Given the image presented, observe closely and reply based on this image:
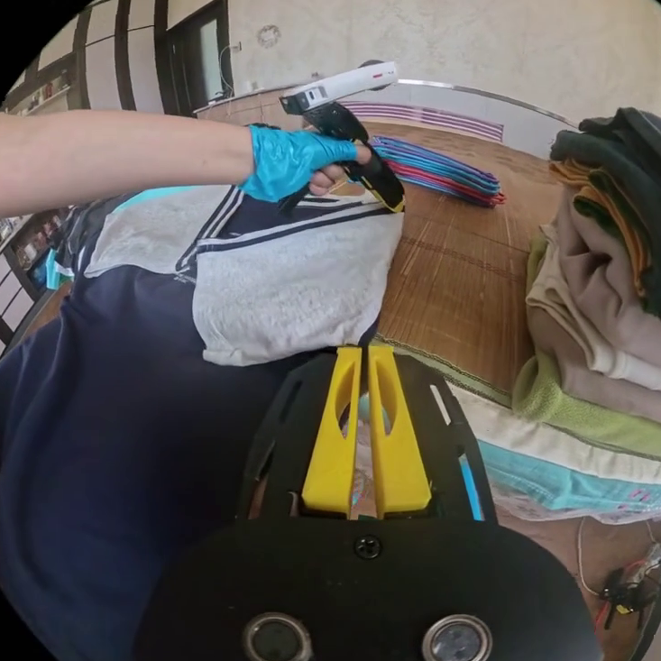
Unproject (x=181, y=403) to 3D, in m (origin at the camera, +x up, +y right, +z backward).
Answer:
(-0.084, -0.184, -0.273)

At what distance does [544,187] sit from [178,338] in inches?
66.38

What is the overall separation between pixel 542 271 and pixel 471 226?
28.1 centimetres

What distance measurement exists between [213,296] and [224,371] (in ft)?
0.443

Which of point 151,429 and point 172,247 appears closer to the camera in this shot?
point 151,429

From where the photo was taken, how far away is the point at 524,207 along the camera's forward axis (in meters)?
0.665

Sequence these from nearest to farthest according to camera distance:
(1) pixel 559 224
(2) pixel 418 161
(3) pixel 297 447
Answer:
1. (3) pixel 297 447
2. (1) pixel 559 224
3. (2) pixel 418 161

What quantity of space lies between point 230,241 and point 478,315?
0.478 meters

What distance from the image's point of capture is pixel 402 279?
0.405m

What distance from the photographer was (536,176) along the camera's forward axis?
3.513 feet

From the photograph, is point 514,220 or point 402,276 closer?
point 402,276

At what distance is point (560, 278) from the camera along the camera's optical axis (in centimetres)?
26.2

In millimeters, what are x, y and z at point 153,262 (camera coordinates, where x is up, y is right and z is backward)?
(144, -372, -453)

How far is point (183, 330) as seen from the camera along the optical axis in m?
0.344

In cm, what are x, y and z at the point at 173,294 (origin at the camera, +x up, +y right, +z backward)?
(6.6, -27.7, -40.0)

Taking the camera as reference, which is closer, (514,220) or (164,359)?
(164,359)

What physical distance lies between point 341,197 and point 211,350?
51.6 centimetres

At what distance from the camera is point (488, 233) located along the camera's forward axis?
1.709 ft

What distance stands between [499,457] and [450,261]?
35.8 centimetres

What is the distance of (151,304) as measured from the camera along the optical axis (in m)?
0.390

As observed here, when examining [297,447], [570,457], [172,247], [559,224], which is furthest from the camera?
[172,247]

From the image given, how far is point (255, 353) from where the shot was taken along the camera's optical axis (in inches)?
12.03

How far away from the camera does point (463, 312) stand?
0.353 metres
